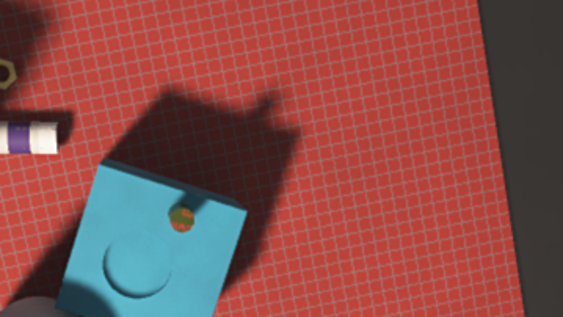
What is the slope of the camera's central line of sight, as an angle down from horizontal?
approximately 80 degrees
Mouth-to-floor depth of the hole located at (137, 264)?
approximately 0.004 meters
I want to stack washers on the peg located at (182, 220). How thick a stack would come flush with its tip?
approximately 0.029 meters
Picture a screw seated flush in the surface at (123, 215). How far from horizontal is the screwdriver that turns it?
approximately 90 degrees
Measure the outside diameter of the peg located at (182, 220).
approximately 0.012 meters
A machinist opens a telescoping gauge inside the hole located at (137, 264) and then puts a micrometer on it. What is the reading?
approximately 0.037 meters
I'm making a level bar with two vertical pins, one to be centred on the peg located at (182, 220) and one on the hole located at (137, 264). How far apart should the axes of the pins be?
approximately 0.035 meters
